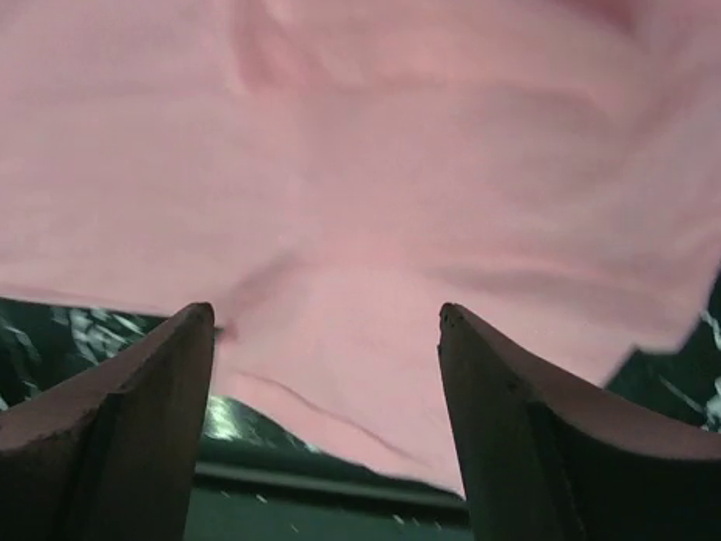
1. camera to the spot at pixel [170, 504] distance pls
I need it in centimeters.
11.2
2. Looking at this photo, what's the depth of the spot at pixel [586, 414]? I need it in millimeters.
84
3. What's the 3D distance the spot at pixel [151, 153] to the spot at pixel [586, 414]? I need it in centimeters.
25.2
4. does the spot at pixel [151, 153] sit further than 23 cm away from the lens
Yes
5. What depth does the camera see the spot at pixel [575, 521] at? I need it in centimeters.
7.2
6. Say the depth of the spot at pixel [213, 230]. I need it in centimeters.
29.7
